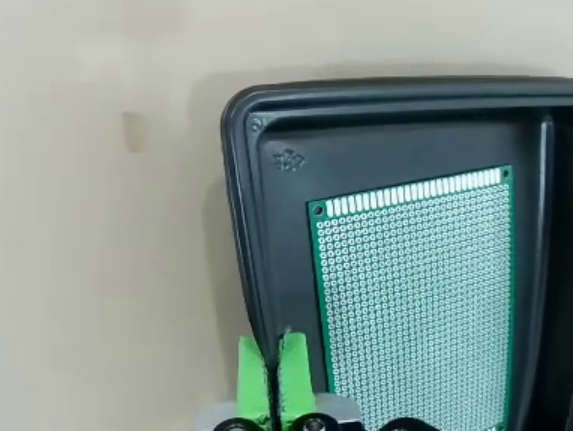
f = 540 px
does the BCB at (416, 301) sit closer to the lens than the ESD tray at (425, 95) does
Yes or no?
No

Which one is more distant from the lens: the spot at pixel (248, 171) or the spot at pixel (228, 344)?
The spot at pixel (228, 344)

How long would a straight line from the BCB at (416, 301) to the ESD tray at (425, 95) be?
Around 68 mm

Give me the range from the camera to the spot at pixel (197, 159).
Around 160 mm

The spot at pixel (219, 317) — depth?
Around 174 mm

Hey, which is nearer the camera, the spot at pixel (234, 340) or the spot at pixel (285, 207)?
The spot at pixel (285, 207)

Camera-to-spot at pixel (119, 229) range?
Around 160 mm

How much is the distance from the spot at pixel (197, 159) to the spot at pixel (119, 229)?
Around 32 mm

